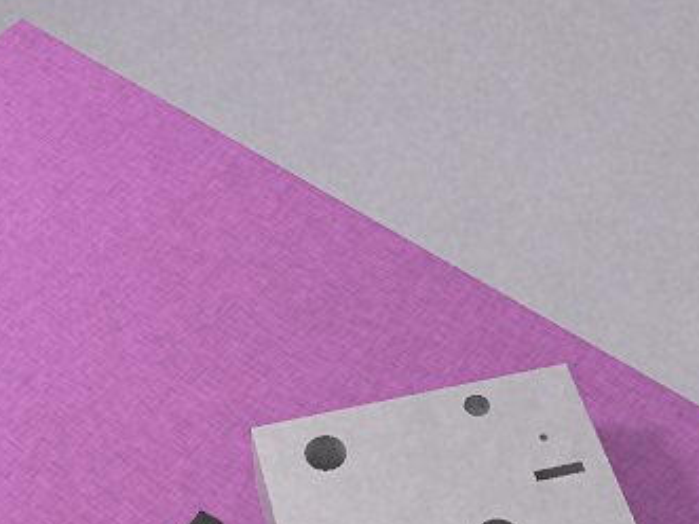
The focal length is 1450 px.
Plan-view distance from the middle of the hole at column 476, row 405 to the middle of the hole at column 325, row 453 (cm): 9.7
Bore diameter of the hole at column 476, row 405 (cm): 1.6
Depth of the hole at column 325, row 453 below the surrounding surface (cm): 2.8
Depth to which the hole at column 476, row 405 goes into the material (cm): 1.3
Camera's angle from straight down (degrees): 41
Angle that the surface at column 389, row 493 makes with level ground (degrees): 0
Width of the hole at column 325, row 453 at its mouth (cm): 2.5
